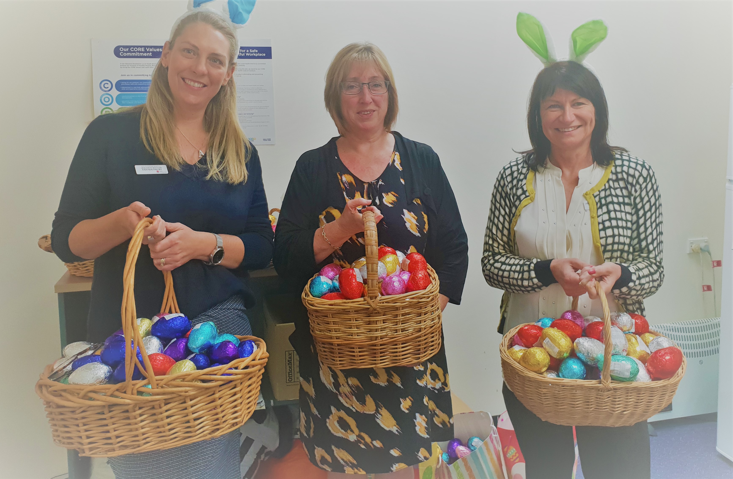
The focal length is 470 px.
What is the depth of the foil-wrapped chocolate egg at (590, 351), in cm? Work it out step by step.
Edges: (575, 340), (602, 352)
Real span ≈ 8.7 cm
Span in pixels = √((602 - 575)² + (352 - 340)²) = 30 px
Depth = focal length × real span / span in pixels = 470 × 8.7 / 30 = 136.3 cm
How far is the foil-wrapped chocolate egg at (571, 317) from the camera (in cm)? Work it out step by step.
Edges: (561, 314), (585, 326)
Real span ≈ 8.8 cm
Span in pixels = √((585 - 561)² + (326 - 314)²) = 27 px
Depth = focal length × real span / span in pixels = 470 × 8.8 / 27 = 153.2 cm
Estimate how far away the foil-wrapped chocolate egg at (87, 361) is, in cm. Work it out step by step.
Edges: (71, 365), (100, 356)
Real span ≈ 7.1 cm
Span in pixels = √((100 - 71)² + (365 - 356)²) = 30 px
Depth = focal length × real span / span in pixels = 470 × 7.1 / 30 = 111.2 cm
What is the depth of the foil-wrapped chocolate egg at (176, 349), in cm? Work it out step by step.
Edges: (162, 352), (191, 352)
Real span ≈ 6.9 cm
Span in pixels = 191 - 162 = 29 px
Depth = focal length × real span / span in pixels = 470 × 6.9 / 29 = 111.8 cm
